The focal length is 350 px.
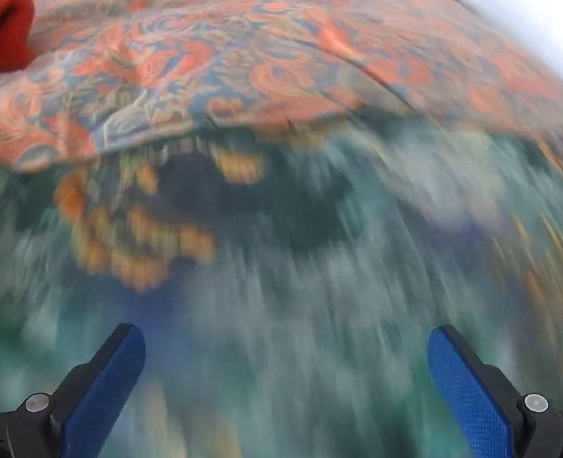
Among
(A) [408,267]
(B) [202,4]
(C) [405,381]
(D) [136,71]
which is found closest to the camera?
(C) [405,381]

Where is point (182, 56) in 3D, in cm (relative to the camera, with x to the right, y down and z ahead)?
(-10.9, -19.0, 34.7)

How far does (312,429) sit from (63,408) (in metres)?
0.096

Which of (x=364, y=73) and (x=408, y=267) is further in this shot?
(x=364, y=73)

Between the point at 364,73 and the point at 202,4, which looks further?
the point at 202,4

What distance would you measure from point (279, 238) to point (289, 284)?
0.026m

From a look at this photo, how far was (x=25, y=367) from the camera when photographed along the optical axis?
0.426 ft

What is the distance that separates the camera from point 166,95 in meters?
0.316

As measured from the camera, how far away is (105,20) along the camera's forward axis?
1.518 feet

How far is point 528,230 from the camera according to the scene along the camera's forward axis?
0.199 meters

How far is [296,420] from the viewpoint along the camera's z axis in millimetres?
126

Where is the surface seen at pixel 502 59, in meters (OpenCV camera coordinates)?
(0.366, -0.280, 0.452)

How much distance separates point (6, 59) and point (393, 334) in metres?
0.577

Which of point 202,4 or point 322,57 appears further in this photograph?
point 202,4

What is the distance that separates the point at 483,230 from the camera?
189mm

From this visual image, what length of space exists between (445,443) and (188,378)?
0.113 meters

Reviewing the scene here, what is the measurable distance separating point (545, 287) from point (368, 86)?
0.846 ft

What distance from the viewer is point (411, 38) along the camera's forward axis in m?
0.449

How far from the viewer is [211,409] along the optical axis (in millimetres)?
126

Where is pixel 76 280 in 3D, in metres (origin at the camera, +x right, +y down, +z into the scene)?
(-0.107, 0.027, 0.161)

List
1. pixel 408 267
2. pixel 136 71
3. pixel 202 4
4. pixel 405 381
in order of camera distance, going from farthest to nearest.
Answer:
pixel 202 4
pixel 136 71
pixel 408 267
pixel 405 381

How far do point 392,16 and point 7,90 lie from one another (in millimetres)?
600

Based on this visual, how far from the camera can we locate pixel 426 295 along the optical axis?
157mm
